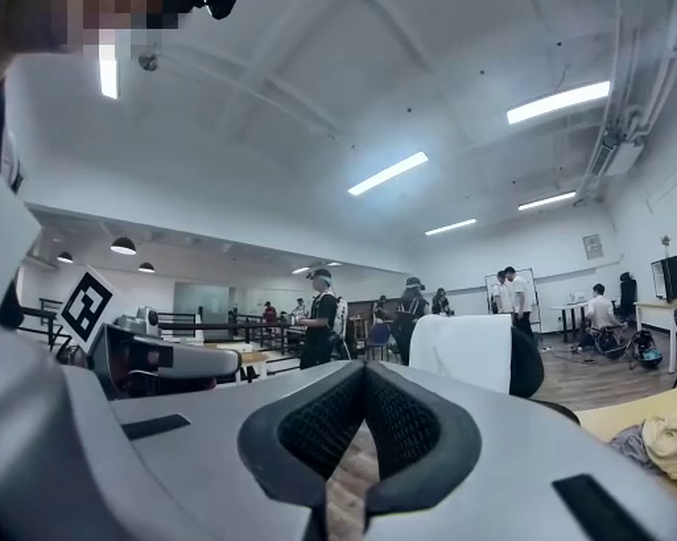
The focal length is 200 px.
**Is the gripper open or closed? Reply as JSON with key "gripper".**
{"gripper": "closed"}

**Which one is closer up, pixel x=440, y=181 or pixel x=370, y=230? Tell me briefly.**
Pretty sure it's pixel x=440, y=181.

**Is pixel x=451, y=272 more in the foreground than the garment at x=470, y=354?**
no

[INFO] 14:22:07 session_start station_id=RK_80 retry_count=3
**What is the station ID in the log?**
RK_80

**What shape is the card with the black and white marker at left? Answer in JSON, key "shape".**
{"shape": "square"}

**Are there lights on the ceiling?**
Yes, several are lit.

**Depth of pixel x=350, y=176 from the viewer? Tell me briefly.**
390 centimeters or so.

